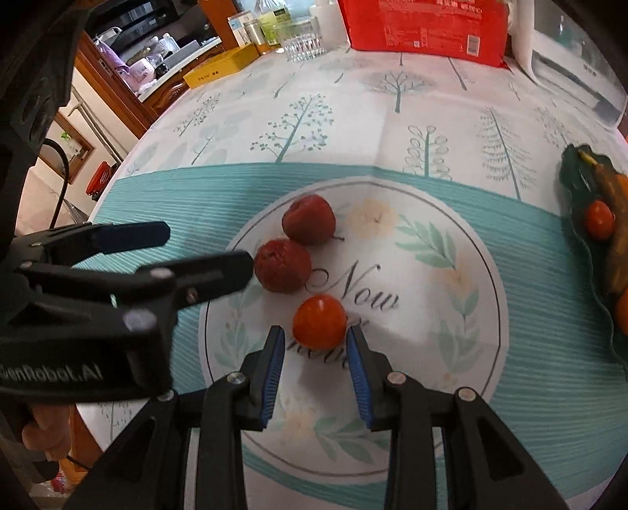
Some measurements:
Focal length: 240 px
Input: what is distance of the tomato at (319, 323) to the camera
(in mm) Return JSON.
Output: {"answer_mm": 116}
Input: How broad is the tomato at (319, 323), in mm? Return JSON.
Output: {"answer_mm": 27}
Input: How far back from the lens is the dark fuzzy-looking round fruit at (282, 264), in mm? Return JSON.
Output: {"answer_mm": 129}
